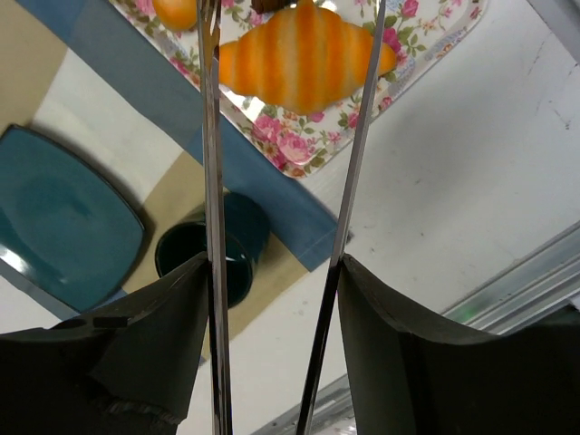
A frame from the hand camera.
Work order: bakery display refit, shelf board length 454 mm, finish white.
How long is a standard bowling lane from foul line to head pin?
60 feet, about 18.3 m

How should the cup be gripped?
Gently but firmly, so it doesn't slip or roll.

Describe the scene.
A gripper's two thin fingers reach over a white surface. An orange croissant-shaped item rests on a floral tray, with a dark teal plate and a matching cup nearby. A cloth with blue, beige and white areas lies beneath some of the items.

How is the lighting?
The lighting is fairly dim, with some bright reflections on shiny surfaces.

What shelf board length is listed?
454 mm

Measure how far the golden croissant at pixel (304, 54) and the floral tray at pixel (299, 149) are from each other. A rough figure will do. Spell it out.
Nine centimetres.

